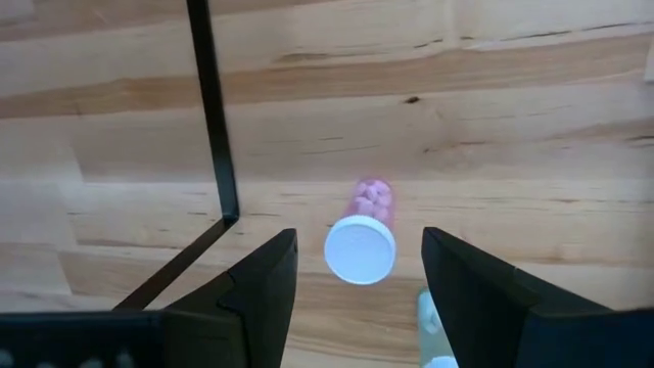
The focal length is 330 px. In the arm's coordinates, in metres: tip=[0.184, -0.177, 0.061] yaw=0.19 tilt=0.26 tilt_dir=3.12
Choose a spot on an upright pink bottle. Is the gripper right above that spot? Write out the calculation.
Upright pink bottle: pixel (360, 242)
Going straight down, the gripper lands at: (371, 226)
Offset right in the image ≈ -0.004 m
Offset up in the image ≈ -0.006 m
Image right, in the arm's axes = (cos(yaw), sin(yaw)) = (cos(0.19), sin(0.19)) = (0.982, 0.189)
Image up, in the arm's axes = (-sin(yaw), cos(yaw)) = (-0.189, 0.982)
Move = offset right · image right + offset up · image up = -0.004 · (0.982, 0.189) + (-0.006) · (-0.189, 0.982) = (-0.003, -0.007) m
Goal = tip + move = (0.184, -0.177) + (-0.003, -0.007) = (0.181, -0.184) m
Distance to move = √((-0.003)² + (-0.007)²) = 0.008 m
Lined up (within 0.02 m)? 0.008 < 0.02, so yes
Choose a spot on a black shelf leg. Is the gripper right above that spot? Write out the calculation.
Black shelf leg: pixel (214, 133)
Going straight down, the gripper lands at: (371, 226)
Offset right in the image ≈ -0.099 m
Offset up in the image ≈ 0.022 m
Image right, in the arm's axes = (cos(yaw), sin(yaw)) = (cos(0.19), sin(0.19)) = (0.982, 0.189)
Image up, in the arm's axes = (-sin(yaw), cos(yaw)) = (-0.189, 0.982)
Move = offset right · image right + offset up · image up = -0.099 · (0.982, 0.189) + 0.022 · (-0.189, 0.982) = (-0.101, 0.003) m
Goal = tip + move = (0.184, -0.177) + (-0.101, 0.003) = (0.083, -0.174) m
Distance to move = √((-0.101)² + 0.003²) = 0.101 m
Lined up (within 0.02 m)? 0.101 ≥ 0.02, so no
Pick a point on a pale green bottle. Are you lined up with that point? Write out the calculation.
Pale green bottle: pixel (432, 326)
Going straight down, the gripper lands at: (371, 226)
Offset right in the image ≈ 0.029 m
Offset up in the image ≈ -0.072 m
Image right, in the arm's axes = (cos(yaw), sin(yaw)) = (cos(0.19), sin(0.19)) = (0.982, 0.189)
Image up, in the arm's axes = (-sin(yaw), cos(yaw)) = (-0.189, 0.982)
Move = offset right · image right + offset up · image up = 0.029 · (0.982, 0.189) + (-0.072) · (-0.189, 0.982) = (0.042, -0.065) m
Goal = tip + move = (0.184, -0.177) + (0.042, -0.065) = (0.226, -0.242) m
Distance to move = √(0.042² + (-0.065)²) = 0.077 m
Lined up (within 0.02 m)? 0.077 ≥ 0.02, so no
